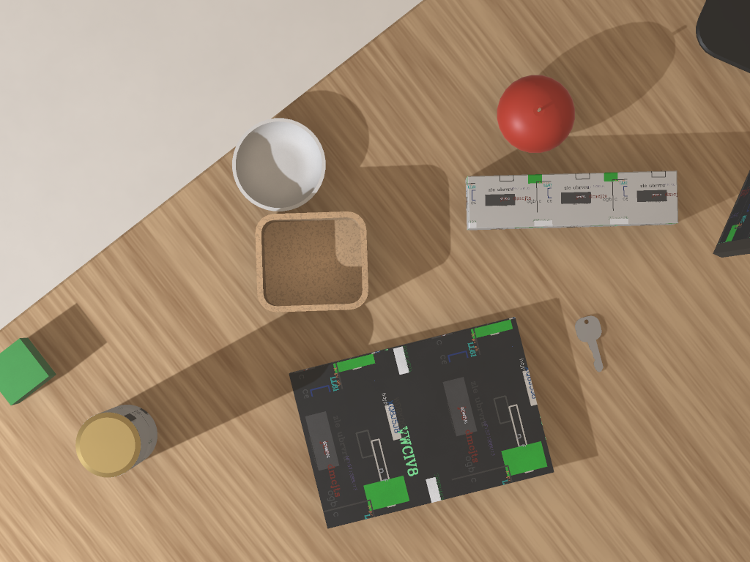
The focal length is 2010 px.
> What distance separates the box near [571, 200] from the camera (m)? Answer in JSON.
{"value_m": 1.72}
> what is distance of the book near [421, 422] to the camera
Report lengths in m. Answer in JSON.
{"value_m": 1.74}
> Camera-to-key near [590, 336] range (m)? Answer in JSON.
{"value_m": 1.76}
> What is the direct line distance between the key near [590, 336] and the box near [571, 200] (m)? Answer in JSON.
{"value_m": 0.13}
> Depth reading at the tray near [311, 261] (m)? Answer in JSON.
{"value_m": 1.76}
